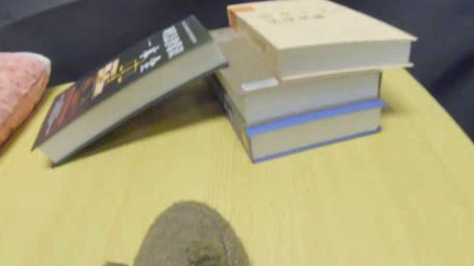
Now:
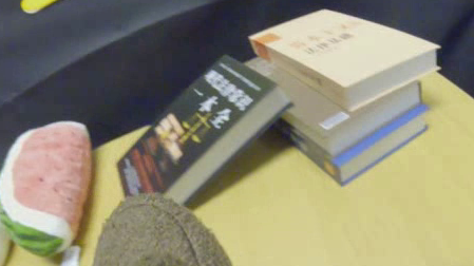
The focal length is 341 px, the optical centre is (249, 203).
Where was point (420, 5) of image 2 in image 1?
[435, 27]
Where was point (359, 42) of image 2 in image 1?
[326, 22]
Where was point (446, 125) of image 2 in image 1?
[405, 134]
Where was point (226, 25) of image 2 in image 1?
[220, 0]
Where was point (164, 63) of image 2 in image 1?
[146, 21]
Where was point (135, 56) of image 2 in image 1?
[123, 9]
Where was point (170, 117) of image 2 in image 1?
[115, 61]
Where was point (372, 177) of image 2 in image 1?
[291, 163]
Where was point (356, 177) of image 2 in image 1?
[272, 158]
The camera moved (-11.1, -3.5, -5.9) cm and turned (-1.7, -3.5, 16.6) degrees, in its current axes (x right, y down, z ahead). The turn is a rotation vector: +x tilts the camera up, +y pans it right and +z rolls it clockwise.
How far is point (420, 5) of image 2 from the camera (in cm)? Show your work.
Match in image 1: (435, 27)
Lens distortion: too large to triangulate
Depth ~ 60.3 cm
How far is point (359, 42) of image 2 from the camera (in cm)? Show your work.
Match in image 1: (326, 22)
Lens distortion: too large to triangulate
Depth ~ 39.0 cm
